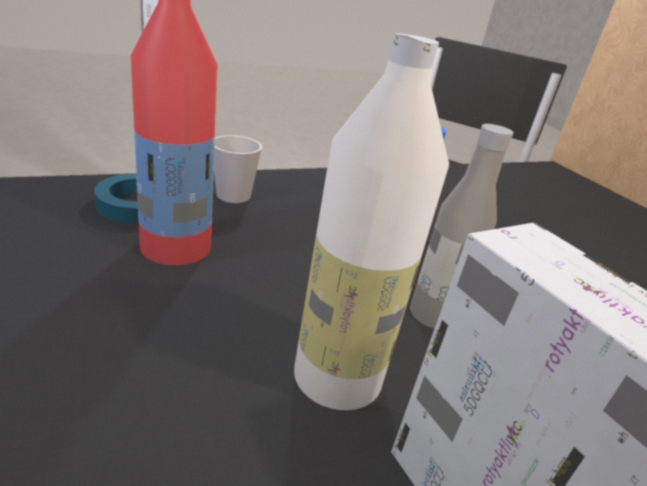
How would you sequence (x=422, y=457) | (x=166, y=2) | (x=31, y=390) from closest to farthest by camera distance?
(x=422, y=457) → (x=31, y=390) → (x=166, y=2)

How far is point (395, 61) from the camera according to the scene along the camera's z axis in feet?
1.03

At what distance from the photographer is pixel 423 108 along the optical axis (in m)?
0.32

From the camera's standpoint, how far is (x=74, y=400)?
401mm

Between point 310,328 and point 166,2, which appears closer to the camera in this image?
point 310,328

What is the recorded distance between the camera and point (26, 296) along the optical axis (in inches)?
19.68

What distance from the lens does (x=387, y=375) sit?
0.48 meters

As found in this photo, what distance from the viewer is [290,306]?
551mm

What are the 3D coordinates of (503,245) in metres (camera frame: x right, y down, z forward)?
(0.109, 0.001, 0.289)

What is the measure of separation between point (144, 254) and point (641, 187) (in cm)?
101.0

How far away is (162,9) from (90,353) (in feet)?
1.11

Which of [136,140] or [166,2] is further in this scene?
[136,140]

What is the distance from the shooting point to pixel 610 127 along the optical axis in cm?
107.2

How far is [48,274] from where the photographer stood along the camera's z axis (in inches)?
21.03

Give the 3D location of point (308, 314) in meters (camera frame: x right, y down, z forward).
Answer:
(-0.013, 0.062, 0.413)

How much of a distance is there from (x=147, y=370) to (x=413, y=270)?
0.852 ft

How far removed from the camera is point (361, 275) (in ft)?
1.18

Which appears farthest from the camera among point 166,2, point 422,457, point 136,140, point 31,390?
point 136,140

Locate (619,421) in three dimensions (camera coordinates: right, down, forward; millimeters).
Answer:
(141, 85, 227)

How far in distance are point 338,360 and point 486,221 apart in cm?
21.3

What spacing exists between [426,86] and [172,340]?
33.8 cm

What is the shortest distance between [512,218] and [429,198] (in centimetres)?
58.9

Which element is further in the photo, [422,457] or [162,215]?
[162,215]
